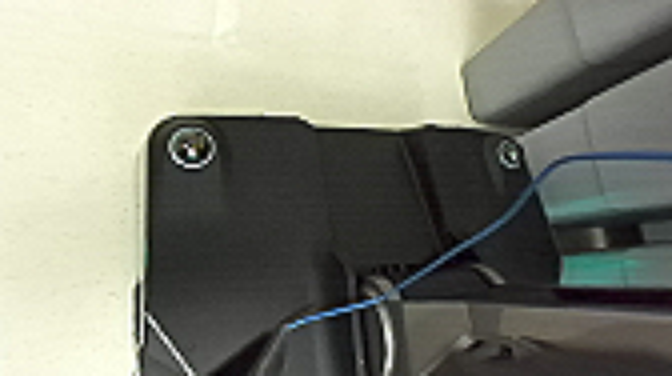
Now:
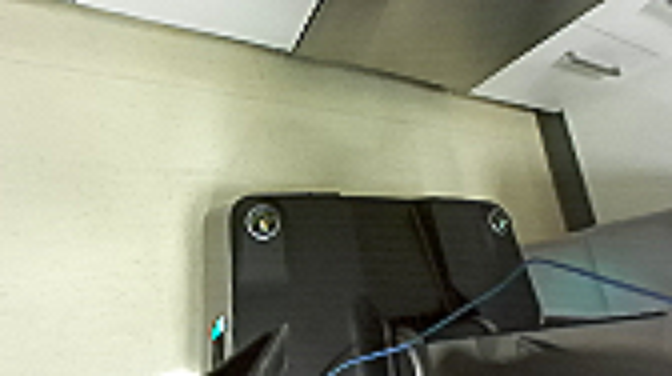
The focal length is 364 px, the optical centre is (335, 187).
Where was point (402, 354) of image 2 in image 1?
[369, 309]
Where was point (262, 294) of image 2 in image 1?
[190, 234]
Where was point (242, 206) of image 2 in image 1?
[166, 126]
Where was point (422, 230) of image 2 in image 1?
[411, 163]
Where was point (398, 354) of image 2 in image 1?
[364, 310]
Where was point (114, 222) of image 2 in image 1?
[48, 166]
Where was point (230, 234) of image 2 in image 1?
[146, 159]
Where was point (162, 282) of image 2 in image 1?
[108, 233]
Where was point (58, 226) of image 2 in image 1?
out of view
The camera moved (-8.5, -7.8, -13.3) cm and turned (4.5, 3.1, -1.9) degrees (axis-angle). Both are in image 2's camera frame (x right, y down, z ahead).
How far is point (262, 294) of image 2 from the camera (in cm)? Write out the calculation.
Match in image 1: (190, 234)
Lens distortion: small
Without the rotation = (190, 234) rotated by (-4.5, -3.1, 1.9) degrees = (163, 260)
Shift in x = 163 - 262 = -99 px
Pixels from centre = 163 - 335 = -172 px
Depth = (focal length × move right - pixels from centre × move ahead) / shift = (364 × (-8.5) - (-172) × (-13.3)) / (-99) = (-3094 - 2287.6) / (-99) = -5381.6 / (-99) = 54.4 cm
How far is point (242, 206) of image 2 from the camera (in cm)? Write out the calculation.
Match in image 1: (166, 126)
Lens distortion: small
Without the rotation = (166, 126) rotated by (-4.5, -3.1, 1.9) degrees = (145, 148)
Shift in x = 145 - 242 = -97 px
Pixels from centre = 145 - 335 = -190 px
Depth = (focal length × move right - pixels from centre × move ahead) / shift = (364 × (-8.5) - (-190) × (-13.3)) / (-97) = (-3094 - 2527) / (-97) = -5621 / (-97) = 57.9 cm
